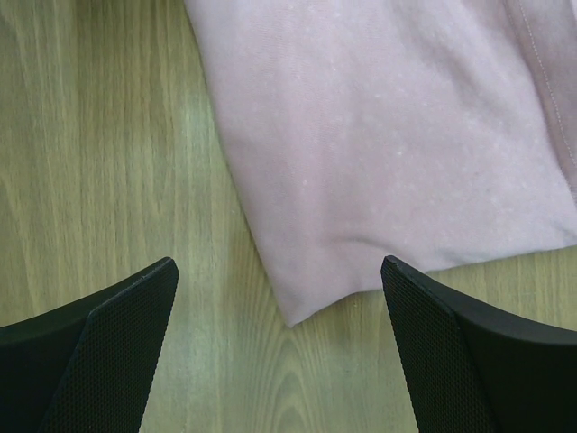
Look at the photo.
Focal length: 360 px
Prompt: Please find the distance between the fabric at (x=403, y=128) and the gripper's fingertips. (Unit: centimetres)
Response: 12.5 cm

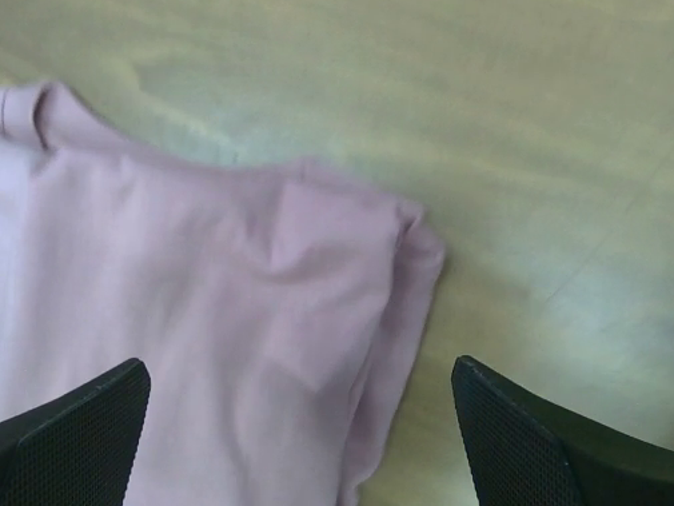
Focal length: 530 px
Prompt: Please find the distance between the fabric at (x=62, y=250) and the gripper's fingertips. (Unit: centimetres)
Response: 11.5 cm

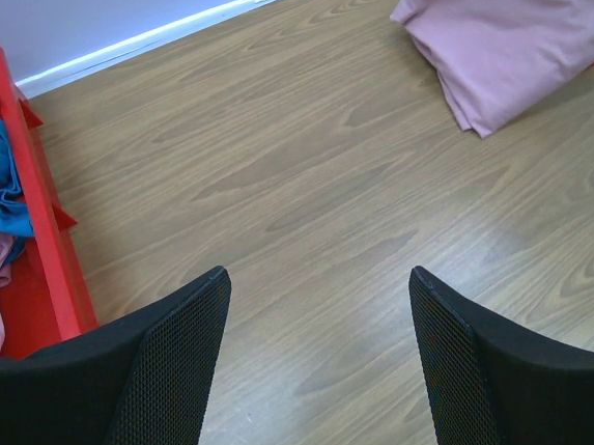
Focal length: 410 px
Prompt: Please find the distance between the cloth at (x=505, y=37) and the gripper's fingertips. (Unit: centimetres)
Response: 42.4 cm

